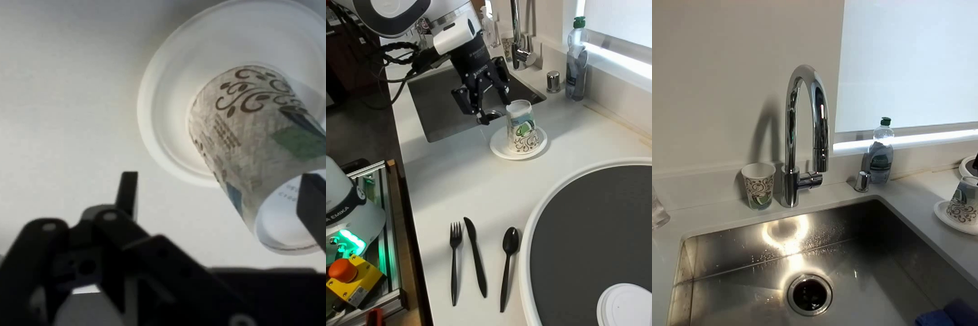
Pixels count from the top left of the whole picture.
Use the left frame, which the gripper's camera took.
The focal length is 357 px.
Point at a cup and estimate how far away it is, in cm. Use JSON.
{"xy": [266, 146], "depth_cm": 19.5}
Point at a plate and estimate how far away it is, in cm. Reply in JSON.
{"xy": [257, 38], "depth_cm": 24.3}
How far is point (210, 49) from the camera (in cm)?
24.3
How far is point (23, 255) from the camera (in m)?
0.098
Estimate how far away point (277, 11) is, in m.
0.233
